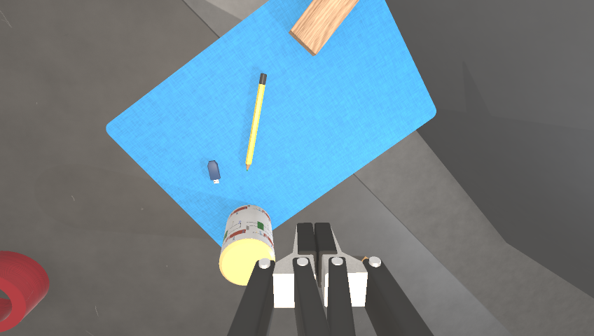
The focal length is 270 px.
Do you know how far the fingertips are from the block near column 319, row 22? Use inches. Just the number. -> 12.5
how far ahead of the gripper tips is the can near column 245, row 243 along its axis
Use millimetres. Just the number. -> 175
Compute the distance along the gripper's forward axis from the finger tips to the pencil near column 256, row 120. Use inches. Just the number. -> 10.9
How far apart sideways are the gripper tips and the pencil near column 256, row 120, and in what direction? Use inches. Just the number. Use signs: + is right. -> -2.6
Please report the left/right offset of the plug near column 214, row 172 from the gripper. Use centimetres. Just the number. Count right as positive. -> -13.3
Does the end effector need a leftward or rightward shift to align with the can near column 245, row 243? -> left
